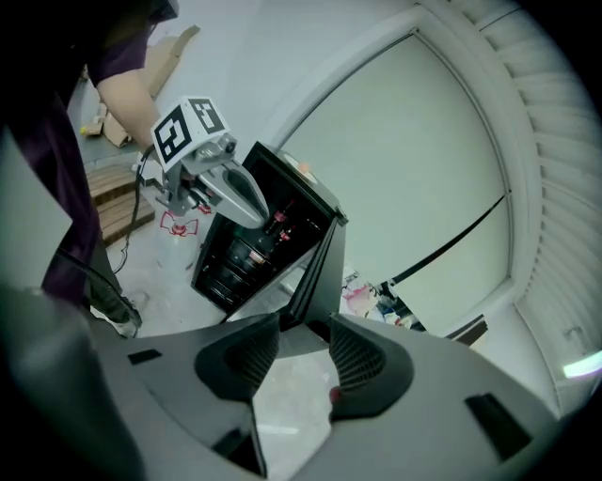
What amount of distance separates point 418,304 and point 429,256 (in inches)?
30.31

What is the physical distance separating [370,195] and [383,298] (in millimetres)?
1662

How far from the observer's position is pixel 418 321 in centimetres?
188.9

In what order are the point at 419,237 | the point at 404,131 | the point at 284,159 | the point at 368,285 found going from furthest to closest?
the point at 368,285, the point at 419,237, the point at 404,131, the point at 284,159

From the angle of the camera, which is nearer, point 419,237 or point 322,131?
point 322,131

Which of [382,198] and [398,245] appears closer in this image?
[382,198]

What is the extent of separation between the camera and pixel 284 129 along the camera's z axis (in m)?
0.754

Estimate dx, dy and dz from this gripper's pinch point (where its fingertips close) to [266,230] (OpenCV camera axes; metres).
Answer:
(-0.190, -0.114, 0.637)

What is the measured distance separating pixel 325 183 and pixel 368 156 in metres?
0.374

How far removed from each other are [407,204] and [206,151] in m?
1.343

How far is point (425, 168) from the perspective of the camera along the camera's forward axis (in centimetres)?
83.4

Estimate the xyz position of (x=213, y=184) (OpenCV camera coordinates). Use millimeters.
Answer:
(-108, -70, 149)

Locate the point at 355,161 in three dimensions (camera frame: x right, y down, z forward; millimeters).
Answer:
(374, -589, 915)

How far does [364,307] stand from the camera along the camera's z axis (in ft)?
4.434

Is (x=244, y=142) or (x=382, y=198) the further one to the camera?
(x=382, y=198)

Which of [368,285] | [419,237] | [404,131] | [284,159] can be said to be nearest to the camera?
[284,159]

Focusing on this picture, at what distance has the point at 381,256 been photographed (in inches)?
52.17

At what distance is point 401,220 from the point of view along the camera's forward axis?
43.22 inches

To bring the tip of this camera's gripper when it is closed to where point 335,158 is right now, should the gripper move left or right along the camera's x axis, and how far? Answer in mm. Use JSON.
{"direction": "right", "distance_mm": 237}

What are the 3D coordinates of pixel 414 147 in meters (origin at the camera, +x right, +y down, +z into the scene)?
(0.822, -0.700, 0.777)

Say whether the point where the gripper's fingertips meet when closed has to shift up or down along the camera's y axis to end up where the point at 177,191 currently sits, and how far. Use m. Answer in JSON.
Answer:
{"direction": "up", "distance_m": 0.120}

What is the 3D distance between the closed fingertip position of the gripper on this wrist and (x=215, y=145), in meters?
0.217

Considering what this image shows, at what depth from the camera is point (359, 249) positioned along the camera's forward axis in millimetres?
1321

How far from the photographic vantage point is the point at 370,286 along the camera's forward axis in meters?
1.481

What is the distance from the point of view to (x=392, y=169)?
899 millimetres

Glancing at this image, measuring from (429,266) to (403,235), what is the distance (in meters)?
0.547

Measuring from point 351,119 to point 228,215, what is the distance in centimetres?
108.1
